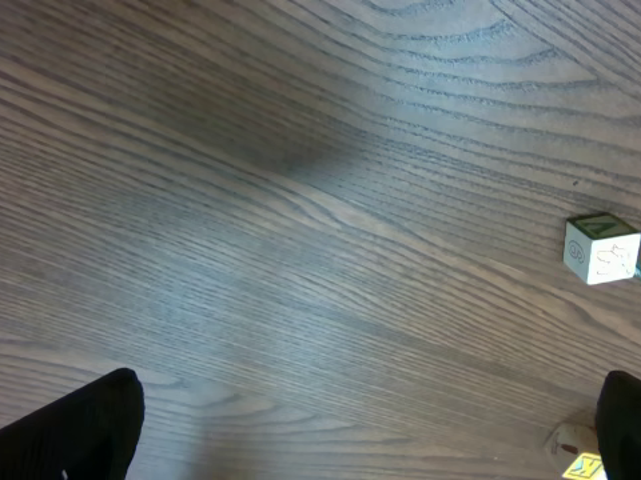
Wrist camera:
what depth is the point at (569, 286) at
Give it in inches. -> Maybe 11.0 inches.
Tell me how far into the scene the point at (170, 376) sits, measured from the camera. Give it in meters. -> Somewhere near 0.302 meters.
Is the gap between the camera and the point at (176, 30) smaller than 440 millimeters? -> yes
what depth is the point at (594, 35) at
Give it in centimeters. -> About 21.1 centimeters from the camera.
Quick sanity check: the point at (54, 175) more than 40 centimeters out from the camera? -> no
